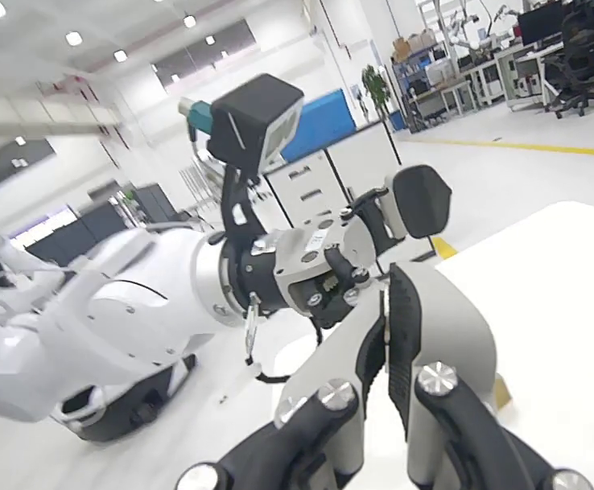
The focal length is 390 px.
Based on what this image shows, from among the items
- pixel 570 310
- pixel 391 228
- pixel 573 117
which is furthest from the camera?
pixel 573 117

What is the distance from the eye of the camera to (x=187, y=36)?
6.314m

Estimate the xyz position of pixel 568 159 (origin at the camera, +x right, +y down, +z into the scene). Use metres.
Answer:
(2.076, -0.683, 2.715)

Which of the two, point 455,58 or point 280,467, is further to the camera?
point 455,58

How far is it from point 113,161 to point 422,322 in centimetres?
709.1

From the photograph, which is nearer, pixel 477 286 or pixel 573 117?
pixel 477 286

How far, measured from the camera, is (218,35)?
6317 mm

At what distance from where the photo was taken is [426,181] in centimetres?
27.3

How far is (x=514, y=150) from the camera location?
3.527 m

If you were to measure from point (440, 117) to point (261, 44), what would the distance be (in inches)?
115.74

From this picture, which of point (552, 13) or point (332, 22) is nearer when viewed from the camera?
point (552, 13)

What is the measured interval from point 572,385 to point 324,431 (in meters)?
0.351

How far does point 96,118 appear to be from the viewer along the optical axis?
6.436 metres

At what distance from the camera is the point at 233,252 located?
28.4cm

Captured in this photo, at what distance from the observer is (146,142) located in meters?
6.510

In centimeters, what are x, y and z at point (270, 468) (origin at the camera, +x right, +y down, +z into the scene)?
(-0.5, 4.1, 6.9)

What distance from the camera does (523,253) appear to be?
544mm

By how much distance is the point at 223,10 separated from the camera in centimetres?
625.7

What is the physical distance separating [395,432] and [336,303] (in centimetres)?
24.0

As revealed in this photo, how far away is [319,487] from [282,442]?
1.4 centimetres

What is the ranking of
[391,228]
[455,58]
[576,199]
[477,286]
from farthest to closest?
[455,58], [576,199], [477,286], [391,228]

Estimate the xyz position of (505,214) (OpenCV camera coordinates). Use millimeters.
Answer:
(1381, -223, 2407)

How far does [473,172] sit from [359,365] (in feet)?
12.686
